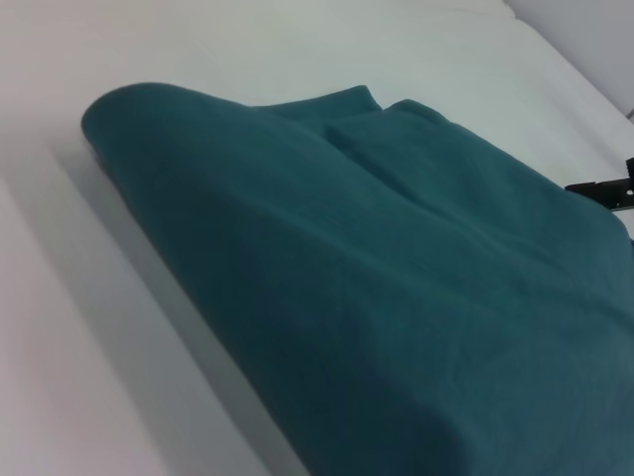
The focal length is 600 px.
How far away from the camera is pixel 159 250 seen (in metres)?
0.227

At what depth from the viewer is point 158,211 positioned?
0.222 meters

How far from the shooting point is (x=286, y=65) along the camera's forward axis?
387 millimetres

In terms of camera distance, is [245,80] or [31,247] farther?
[245,80]

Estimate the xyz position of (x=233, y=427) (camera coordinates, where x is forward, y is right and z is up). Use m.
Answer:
(0.204, -0.026, -0.063)

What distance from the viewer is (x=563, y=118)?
0.617 m

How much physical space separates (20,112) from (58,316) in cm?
9.6

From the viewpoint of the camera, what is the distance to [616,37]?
74.4 centimetres

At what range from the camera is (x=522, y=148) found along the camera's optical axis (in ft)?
1.668

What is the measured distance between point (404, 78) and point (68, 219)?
320 millimetres

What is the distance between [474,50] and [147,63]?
1.320ft

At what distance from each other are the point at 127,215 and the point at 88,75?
8.4 cm

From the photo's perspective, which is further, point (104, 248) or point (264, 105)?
point (264, 105)

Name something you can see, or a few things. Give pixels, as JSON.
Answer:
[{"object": "shirt", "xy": [396, 278]}]

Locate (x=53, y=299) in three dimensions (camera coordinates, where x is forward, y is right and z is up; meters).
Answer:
(0.200, -0.084, -0.019)

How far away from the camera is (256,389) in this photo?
0.212 m

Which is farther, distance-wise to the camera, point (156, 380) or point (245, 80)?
point (245, 80)

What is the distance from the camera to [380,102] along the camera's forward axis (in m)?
0.422
